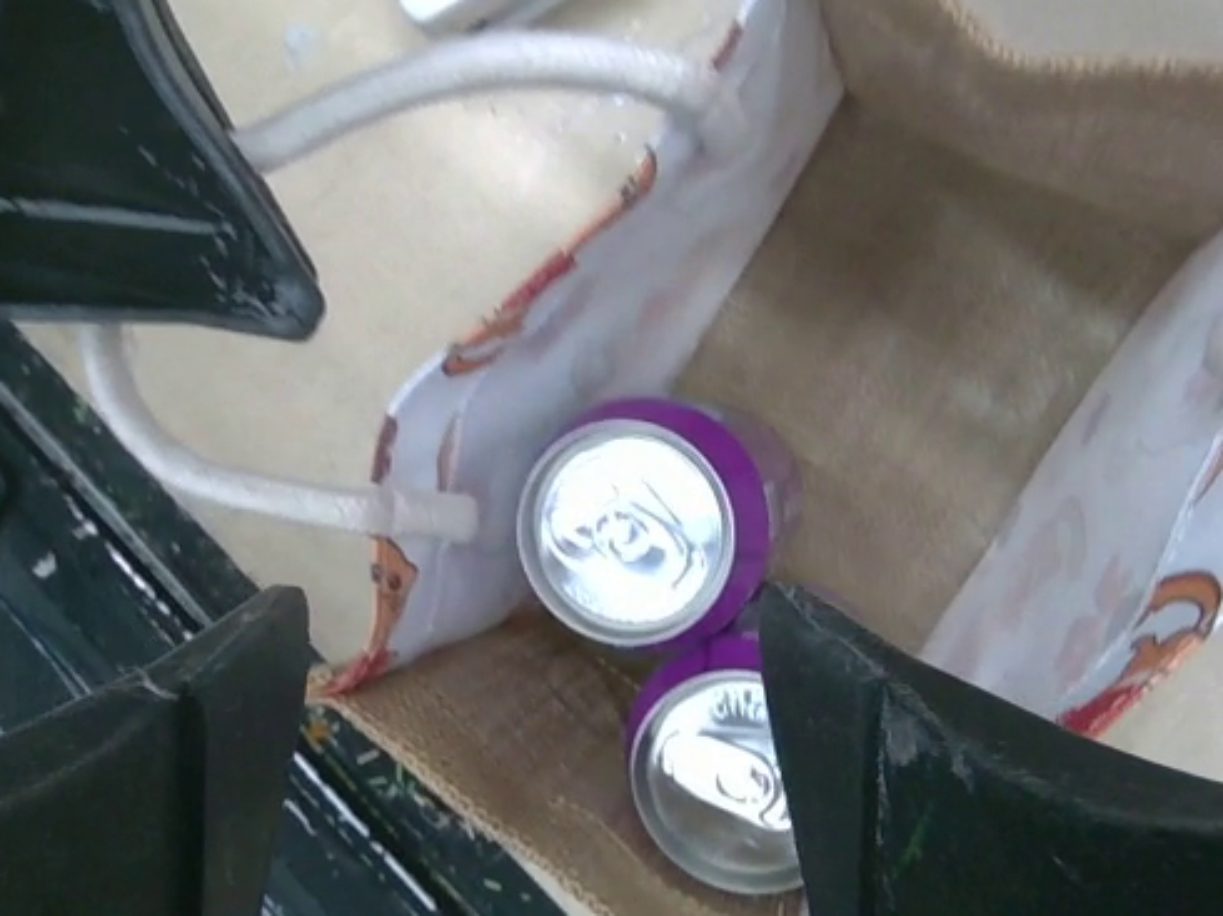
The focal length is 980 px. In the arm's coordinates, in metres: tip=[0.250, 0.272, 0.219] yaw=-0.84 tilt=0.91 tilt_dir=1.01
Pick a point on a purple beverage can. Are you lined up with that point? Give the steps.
Purple beverage can: at (655, 507)
Spot straight below the gripper: (663, 548)
Error right in the picture ≈ -0.002 m
Error up in the picture ≈ 0.010 m
Picture right, in the arm's axes = (cos(yaw), sin(yaw)) = (cos(-0.84), sin(-0.84)) = (0.667, -0.745)
Picture up, in the arm's axes = (-sin(yaw), cos(yaw)) = (0.745, 0.667)
Move = error right * picture right + error up * picture up = -0.002 * (0.667, -0.745) + 0.010 * (0.745, 0.667) = (0.006, 0.008) m
New position = tip + move = (0.250, 0.272) + (0.006, 0.008) = (0.256, 0.280) m
Length of the move = sqrt(0.006^2 + 0.008^2) = 0.010 m
Lined up (within 0.02 m)? 0.010 < 0.02, so yes
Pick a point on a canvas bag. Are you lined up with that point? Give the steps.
Canvas bag: at (987, 218)
Spot straight below the gripper: (663, 548)
Error right in the picture ≈ 0.080 m
Error up in the picture ≈ 0.097 m
Picture right, in the arm's axes = (cos(yaw), sin(yaw)) = (cos(-0.84), sin(-0.84)) = (0.667, -0.745)
Picture up, in the arm's axes = (-sin(yaw), cos(yaw)) = (0.745, 0.667)
Move = error right * picture right + error up * picture up = 0.080 * (0.667, -0.745) + 0.097 * (0.745, 0.667) = (0.126, 0.005) m
New position = tip + move = (0.250, 0.272) + (0.126, 0.005) = (0.376, 0.277) m
Length of the move = sqrt(0.126^2 + 0.005^2) = 0.126 m
Lined up (within 0.02 m)? 0.126 >= 0.02, so no
